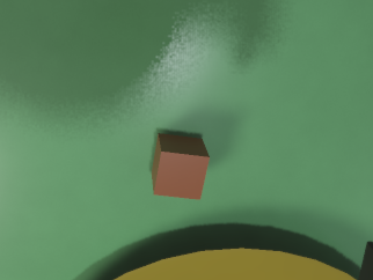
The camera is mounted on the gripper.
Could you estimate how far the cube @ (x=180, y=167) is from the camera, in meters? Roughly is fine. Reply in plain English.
The z-distance from the camera to the cube @ (x=180, y=167) is 0.21 meters.
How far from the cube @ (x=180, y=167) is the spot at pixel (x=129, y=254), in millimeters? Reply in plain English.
A straight line from the spot at pixel (x=129, y=254) to the cube @ (x=180, y=167) would be 74 millimeters long.
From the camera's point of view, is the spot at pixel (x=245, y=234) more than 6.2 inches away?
Yes
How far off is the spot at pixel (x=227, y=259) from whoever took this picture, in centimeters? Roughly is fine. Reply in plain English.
The range from the camera to the spot at pixel (x=227, y=259) is 24 centimeters.
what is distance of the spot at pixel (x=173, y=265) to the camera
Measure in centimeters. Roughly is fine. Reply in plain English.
The distance from the camera to the spot at pixel (x=173, y=265) is 24 centimeters.
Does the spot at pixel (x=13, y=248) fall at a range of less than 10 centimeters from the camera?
No
